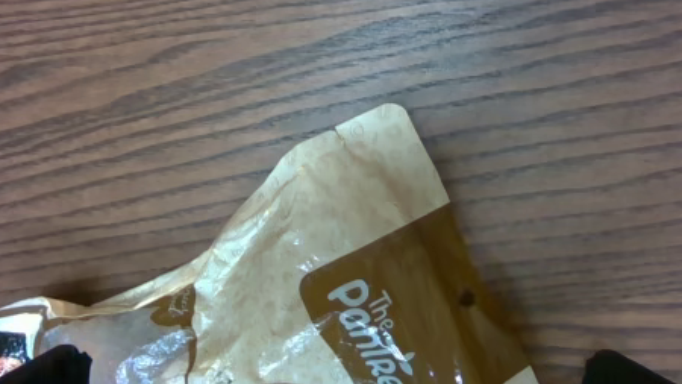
Judging by eye, pixel (455, 149) is 196 millimeters from the camera.
Pixel (385, 49) lies at a distance from pixel (61, 199) of about 157 millimeters.
Measured from the camera, pixel (61, 199) is 221 millimeters away.
Pixel (613, 345) sits 197 millimeters from the camera.
Pixel (103, 82) is at a depth of 212 millimeters.
The camera's distance to pixel (303, 383) comes out to 174 millimeters.
